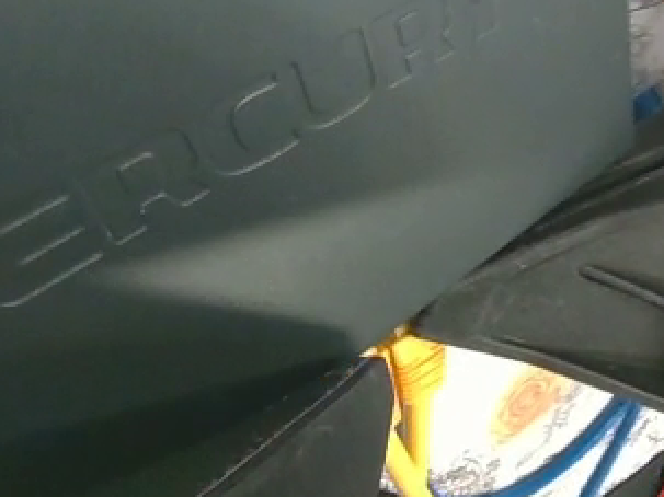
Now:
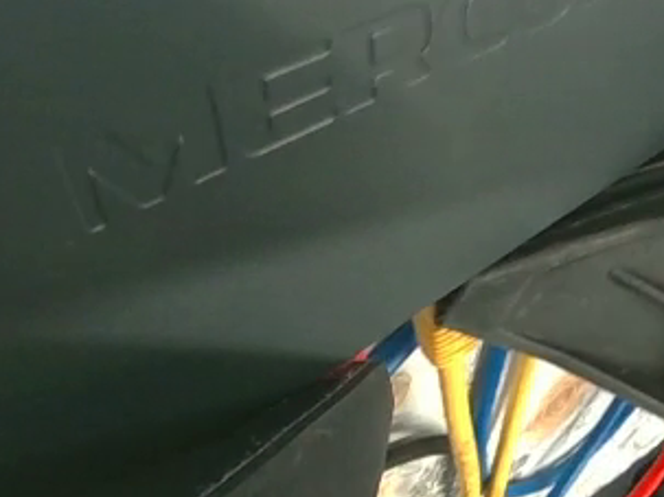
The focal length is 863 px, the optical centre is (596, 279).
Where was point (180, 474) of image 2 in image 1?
on the gripper
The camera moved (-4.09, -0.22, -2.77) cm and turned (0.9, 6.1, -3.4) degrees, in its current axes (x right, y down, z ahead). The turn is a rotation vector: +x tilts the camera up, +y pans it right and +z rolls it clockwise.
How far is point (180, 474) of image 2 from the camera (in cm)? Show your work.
Match in image 1: it moves with the camera, so can't triangulate
Estimated depth ~ 9.3 cm
